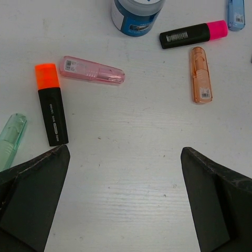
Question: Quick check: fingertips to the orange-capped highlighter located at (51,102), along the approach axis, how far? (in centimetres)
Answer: around 10.4 centimetres

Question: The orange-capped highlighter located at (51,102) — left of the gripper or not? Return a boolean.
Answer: true

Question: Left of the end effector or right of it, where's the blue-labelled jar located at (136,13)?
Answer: right

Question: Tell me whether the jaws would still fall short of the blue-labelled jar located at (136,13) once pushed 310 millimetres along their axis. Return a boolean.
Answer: false

